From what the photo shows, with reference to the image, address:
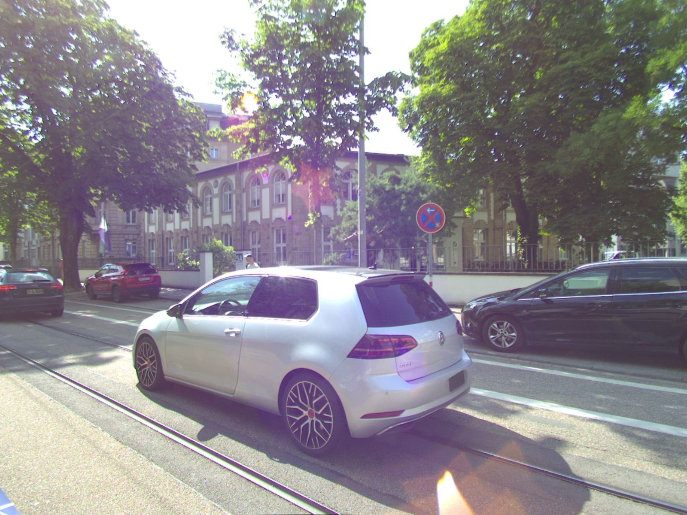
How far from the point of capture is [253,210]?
28081 millimetres

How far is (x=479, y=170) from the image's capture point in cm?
2060

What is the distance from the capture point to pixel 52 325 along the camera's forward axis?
10490mm

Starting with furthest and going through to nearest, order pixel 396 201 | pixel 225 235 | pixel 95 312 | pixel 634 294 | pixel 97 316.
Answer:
pixel 225 235, pixel 396 201, pixel 95 312, pixel 97 316, pixel 634 294

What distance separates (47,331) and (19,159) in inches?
690

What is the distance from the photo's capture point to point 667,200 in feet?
55.7

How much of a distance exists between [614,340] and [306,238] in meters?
20.0

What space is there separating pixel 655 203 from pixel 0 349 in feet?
69.3

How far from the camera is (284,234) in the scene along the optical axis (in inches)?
1072

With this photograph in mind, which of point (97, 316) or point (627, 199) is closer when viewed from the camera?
point (97, 316)

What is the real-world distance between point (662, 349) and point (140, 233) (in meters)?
48.2

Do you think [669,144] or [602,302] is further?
[669,144]

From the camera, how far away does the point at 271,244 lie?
2699 centimetres

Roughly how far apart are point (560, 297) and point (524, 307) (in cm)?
57

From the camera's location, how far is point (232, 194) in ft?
96.8

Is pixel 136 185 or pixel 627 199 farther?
pixel 136 185

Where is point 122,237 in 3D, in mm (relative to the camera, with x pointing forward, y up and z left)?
(45213, 2135, 24284)

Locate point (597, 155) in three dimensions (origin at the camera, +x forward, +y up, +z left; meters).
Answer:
(15.84, 3.50, -8.90)

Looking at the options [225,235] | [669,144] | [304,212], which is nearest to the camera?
[669,144]

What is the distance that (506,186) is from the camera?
762 inches

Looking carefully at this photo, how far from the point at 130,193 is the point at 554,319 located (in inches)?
755

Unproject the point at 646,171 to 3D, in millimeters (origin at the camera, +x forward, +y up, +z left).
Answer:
(14985, 2759, -9953)

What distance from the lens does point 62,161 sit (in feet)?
70.9
